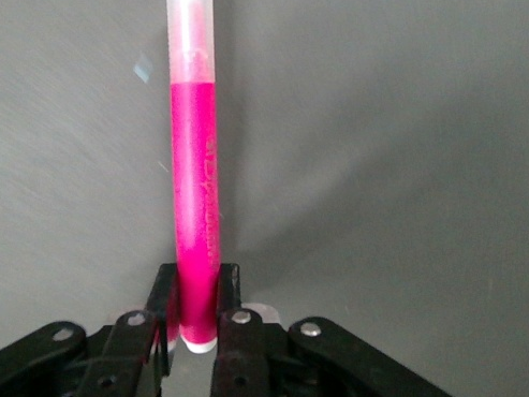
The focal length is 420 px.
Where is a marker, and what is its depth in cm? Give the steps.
Position in the image: (191, 166)
Opposite edges: (172, 163), (217, 161)
Apparent size = √((217 - 172)² + (163 - 161)²) = 45 px
Actual size ≈ 1.5 cm
Distance from the camera = focal length × actual size / apparent size = 420 × 1.5 / 45 = 14.0 cm
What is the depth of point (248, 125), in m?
0.167
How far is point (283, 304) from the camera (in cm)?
17.6
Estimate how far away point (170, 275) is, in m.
0.152
